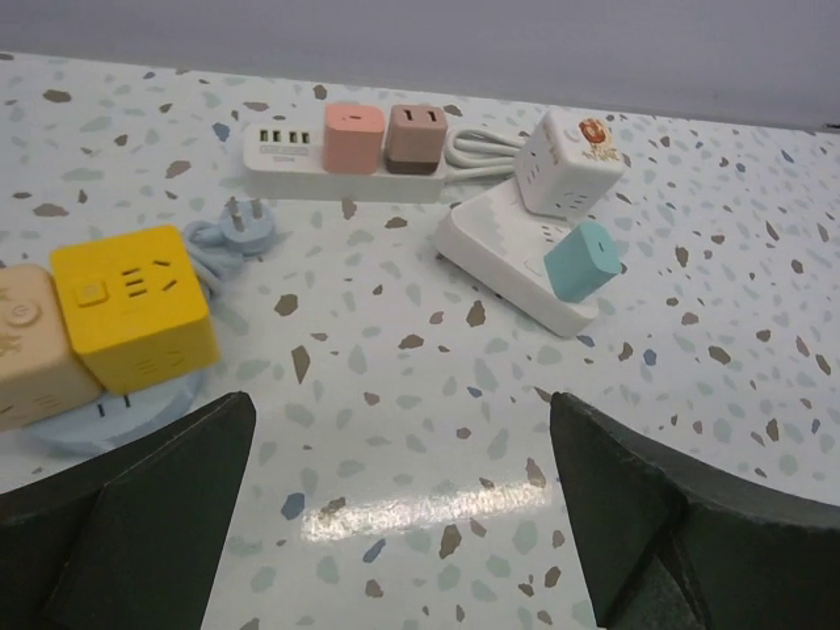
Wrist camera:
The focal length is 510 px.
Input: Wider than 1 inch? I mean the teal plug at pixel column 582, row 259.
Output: Yes.
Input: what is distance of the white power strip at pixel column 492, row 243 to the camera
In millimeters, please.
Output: 371 millimeters.
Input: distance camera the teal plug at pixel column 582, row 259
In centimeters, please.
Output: 35.2 centimeters.
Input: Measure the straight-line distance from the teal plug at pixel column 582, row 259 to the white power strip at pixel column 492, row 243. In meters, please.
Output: 0.064 meters.
